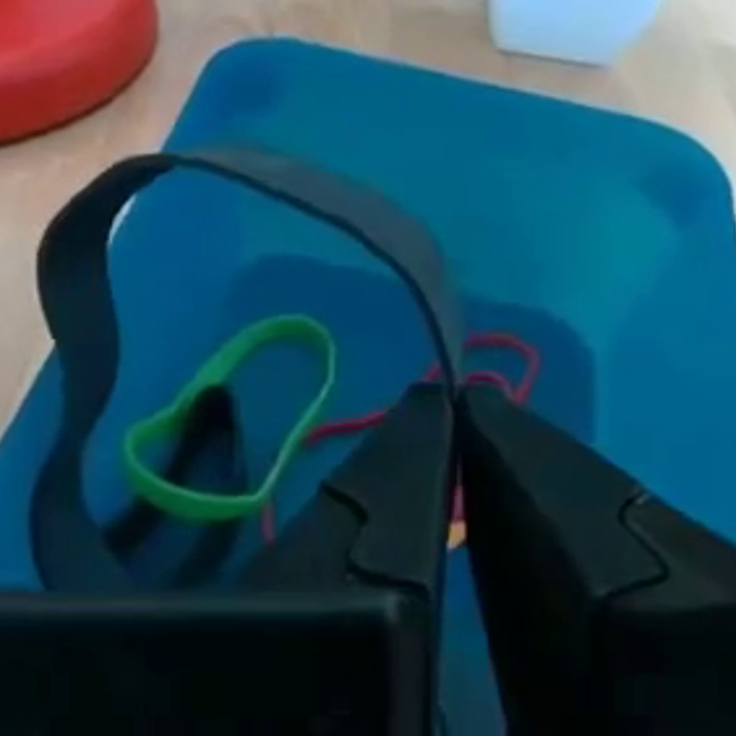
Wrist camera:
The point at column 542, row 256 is 1.6 centimetres above the table.
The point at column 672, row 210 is 5.1 centimetres above the table.
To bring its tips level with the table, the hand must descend 9.6 centimetres.
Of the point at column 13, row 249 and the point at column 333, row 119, the point at column 13, row 249 is lower.
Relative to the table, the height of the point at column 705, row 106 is 0.0 centimetres.
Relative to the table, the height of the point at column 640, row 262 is 2.9 centimetres.
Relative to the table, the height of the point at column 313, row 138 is 4.1 centimetres.
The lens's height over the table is 18.6 centimetres.
